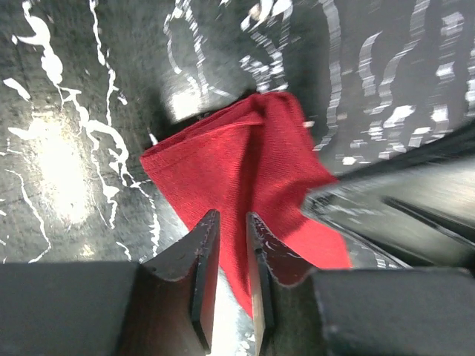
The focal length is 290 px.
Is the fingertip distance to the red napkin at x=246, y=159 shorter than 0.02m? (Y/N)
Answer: N
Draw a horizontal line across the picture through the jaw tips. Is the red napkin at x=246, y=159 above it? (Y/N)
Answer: Y
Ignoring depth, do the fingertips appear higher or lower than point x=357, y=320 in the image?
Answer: higher
